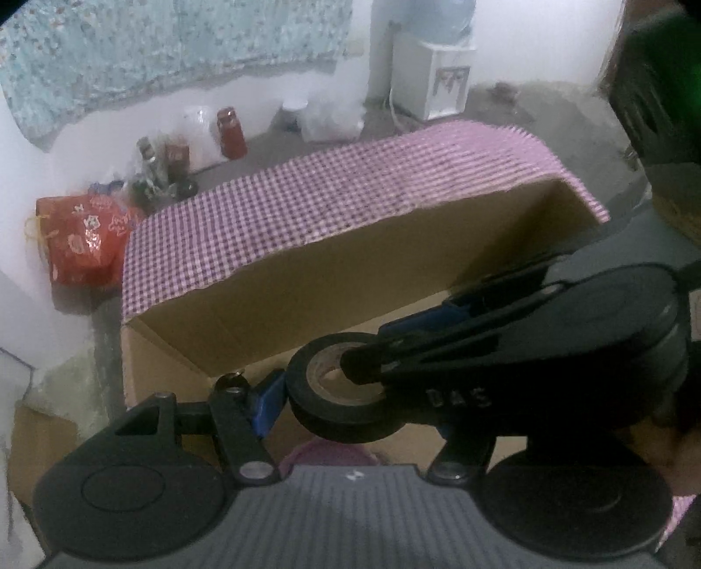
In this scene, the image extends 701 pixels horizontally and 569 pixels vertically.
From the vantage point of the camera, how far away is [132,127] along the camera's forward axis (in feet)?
2.64

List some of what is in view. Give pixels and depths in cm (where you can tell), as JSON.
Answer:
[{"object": "pink checked cloth", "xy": [350, 193], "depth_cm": 34.9}, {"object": "open box", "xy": [332, 285], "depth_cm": 21.0}, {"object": "black tape roll", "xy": [339, 389]}]

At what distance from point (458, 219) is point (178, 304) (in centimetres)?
17.8

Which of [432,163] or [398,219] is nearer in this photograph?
[398,219]

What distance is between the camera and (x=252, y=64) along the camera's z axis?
2.853ft

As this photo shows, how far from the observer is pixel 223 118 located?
936 millimetres

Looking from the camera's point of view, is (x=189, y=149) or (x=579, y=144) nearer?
(x=189, y=149)

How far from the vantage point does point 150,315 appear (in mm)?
159

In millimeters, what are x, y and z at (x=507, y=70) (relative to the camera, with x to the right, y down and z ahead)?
(822, -1250, 1317)

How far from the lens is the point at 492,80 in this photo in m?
1.36

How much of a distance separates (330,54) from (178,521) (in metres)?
1.33

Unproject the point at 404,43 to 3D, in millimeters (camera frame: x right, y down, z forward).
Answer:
(186, -993, 973)

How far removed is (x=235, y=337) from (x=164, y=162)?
106.7cm

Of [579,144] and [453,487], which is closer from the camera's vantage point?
[453,487]

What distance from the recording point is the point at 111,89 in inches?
25.66

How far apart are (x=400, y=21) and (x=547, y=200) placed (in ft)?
4.00

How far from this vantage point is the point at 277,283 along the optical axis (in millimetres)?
186

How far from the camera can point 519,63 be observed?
50.94 inches
